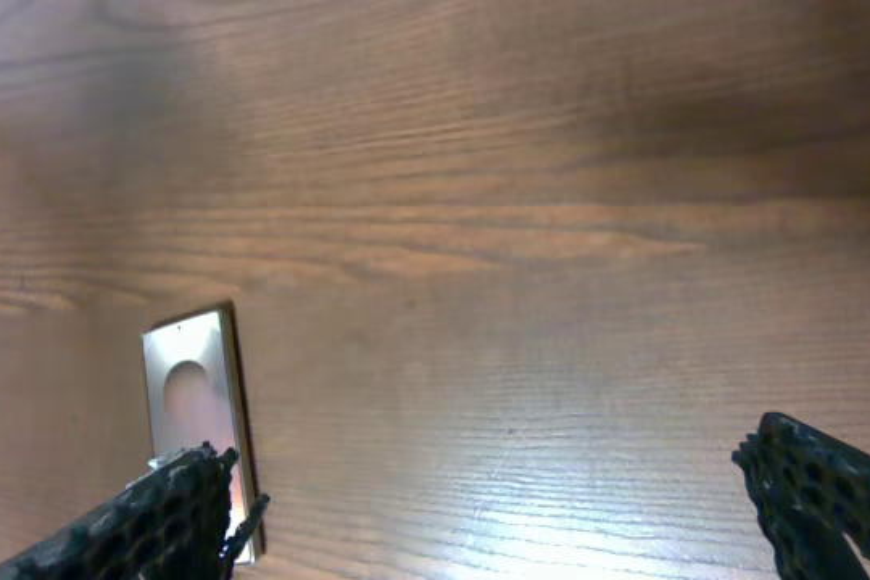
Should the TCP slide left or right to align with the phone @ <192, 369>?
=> left
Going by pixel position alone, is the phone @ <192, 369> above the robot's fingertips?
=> yes
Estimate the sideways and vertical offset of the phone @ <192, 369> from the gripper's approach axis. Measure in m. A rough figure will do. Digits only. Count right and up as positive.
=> (-0.19, -0.12)
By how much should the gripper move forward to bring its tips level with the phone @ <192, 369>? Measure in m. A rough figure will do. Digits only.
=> 0.22
